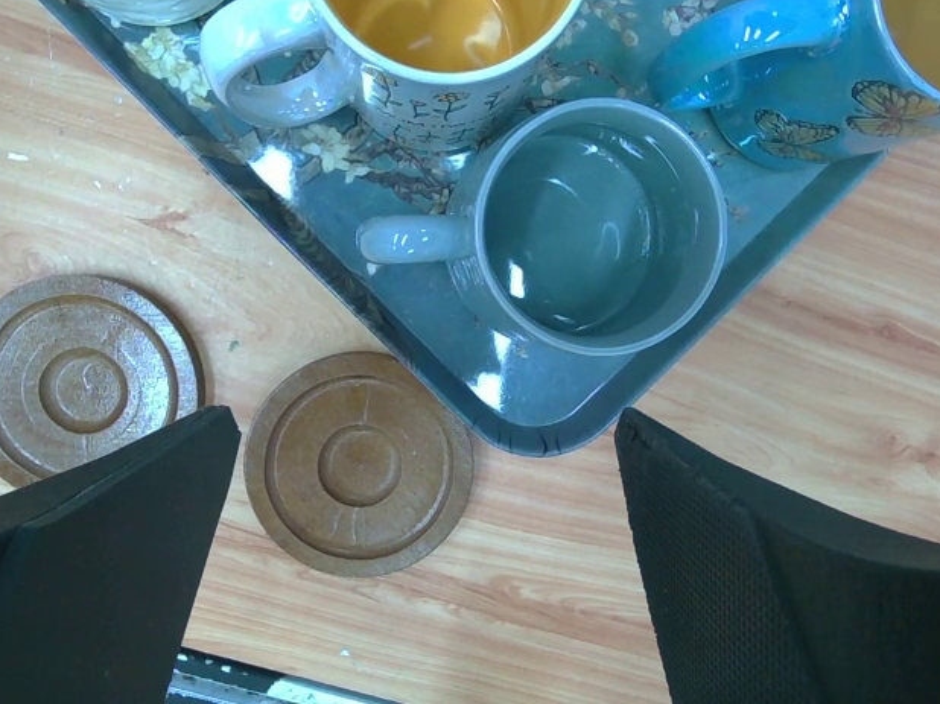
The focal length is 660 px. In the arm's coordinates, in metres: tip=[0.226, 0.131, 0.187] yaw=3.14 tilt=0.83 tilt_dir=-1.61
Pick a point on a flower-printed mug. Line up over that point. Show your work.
Flower-printed mug: pixel (438, 102)
Going straight down, the gripper lands at: (417, 363)
Error right in the picture ≈ 0.007 m
Error up in the picture ≈ 0.092 m
Picture right, in the arm's axes = (cos(yaw), sin(yaw)) = (cos(3.14), sin(3.14)) = (-1.000, 0.002)
Picture up, in the arm's axes = (-sin(yaw), cos(yaw)) = (-0.002, -1.000)
Move = error right * picture right + error up * picture up = 0.007 * (-1.000, 0.002) + 0.092 * (-0.002, -1.000) = (-0.007, -0.092) m
Goal = tip + move = (0.226, 0.131) + (-0.007, -0.092) = (0.219, 0.039) m
Length of the move = sqrt((-0.007)^2 + (-0.092)^2) = 0.092 m
Already lined up (within 0.02 m)? 0.092 >= 0.02, so no
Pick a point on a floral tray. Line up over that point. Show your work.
Floral tray: pixel (318, 178)
Going straight down, the gripper lands at: (417, 363)
Error right in the picture ≈ -0.046 m
Error up in the picture ≈ 0.086 m
Picture right, in the arm's axes = (cos(yaw), sin(yaw)) = (cos(3.14), sin(3.14)) = (-1.000, 0.002)
Picture up, in the arm's axes = (-sin(yaw), cos(yaw)) = (-0.002, -1.000)
Move = error right * picture right + error up * picture up = -0.046 * (-1.000, 0.002) + 0.086 * (-0.002, -1.000) = (0.046, -0.086) m
Goal = tip + move = (0.226, 0.131) + (0.046, -0.086) = (0.272, 0.045) m
Length of the move = sqrt(0.046^2 + (-0.086)^2) = 0.098 m
Already lined up (within 0.02 m)? 0.098 >= 0.02, so no
